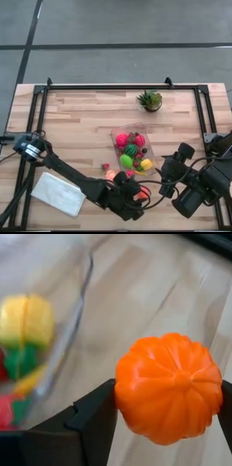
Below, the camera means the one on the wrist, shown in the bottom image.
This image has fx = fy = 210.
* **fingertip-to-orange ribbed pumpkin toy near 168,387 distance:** 0.030 meters
